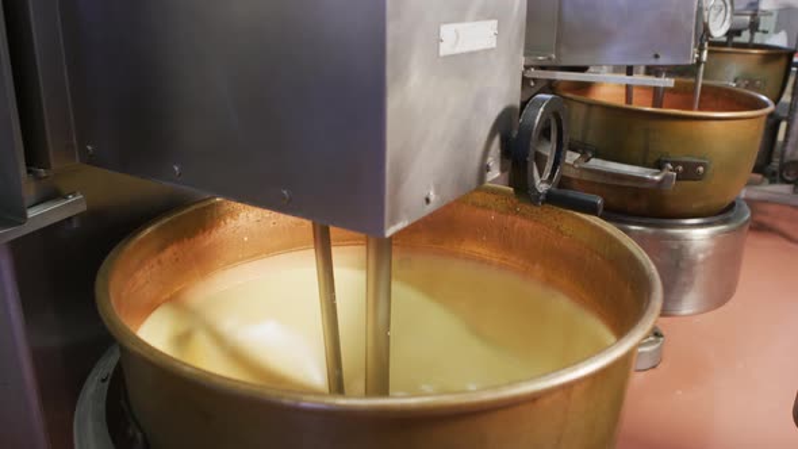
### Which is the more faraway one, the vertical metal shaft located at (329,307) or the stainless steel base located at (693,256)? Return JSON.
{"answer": "stainless steel base"}

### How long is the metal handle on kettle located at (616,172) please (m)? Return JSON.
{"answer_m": 0.30}

